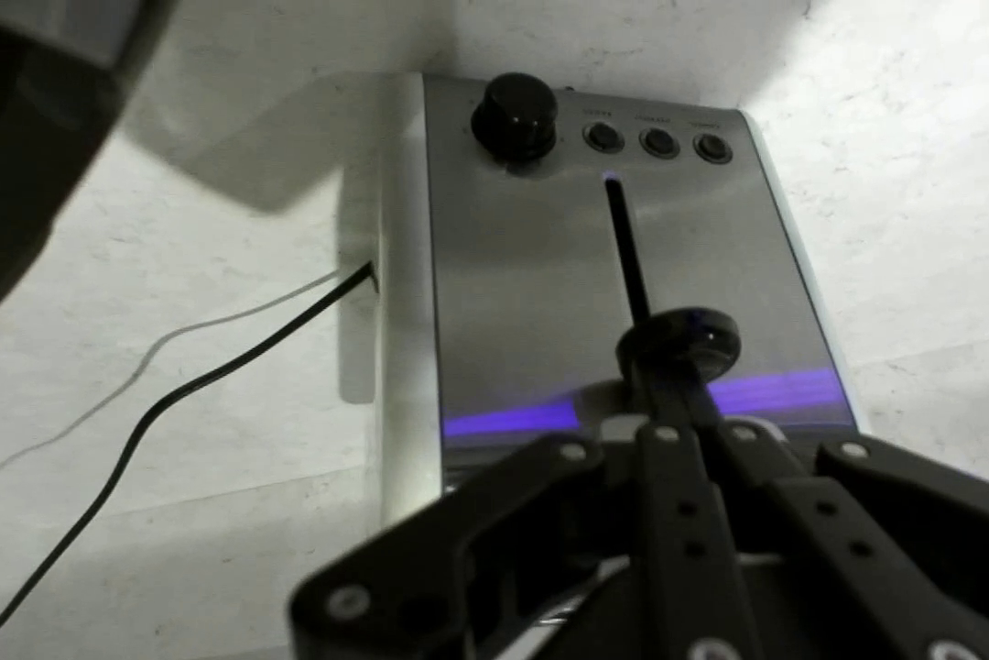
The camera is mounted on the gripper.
closer one? the round black lever knob at (716,336) / the dial at (516,114)
[A] the round black lever knob [B] the dial
A
What would you say the width of the dial at (516,114) is?
[A] 3cm [B] 1cm
A
